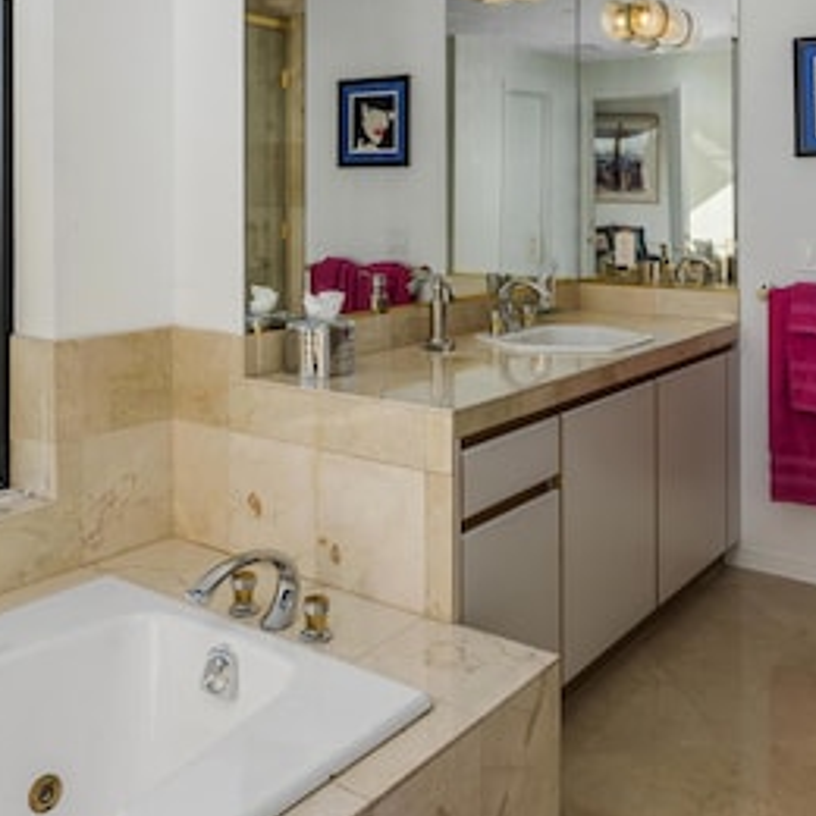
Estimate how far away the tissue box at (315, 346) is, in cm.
263.3
